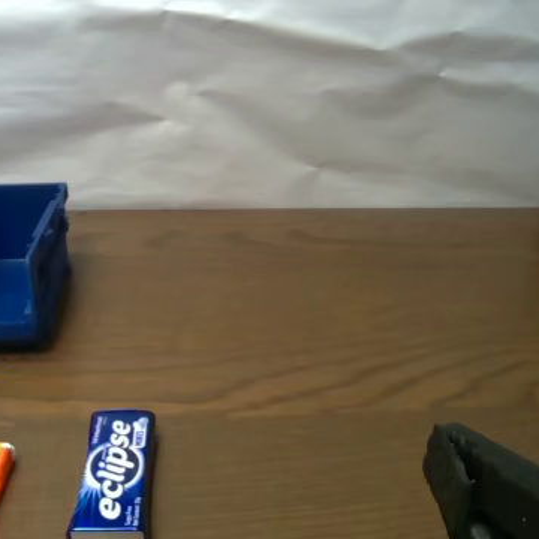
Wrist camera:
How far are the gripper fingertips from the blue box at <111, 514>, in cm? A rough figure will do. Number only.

18

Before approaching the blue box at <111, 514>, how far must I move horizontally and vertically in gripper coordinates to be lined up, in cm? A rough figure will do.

left by 5; down by 15

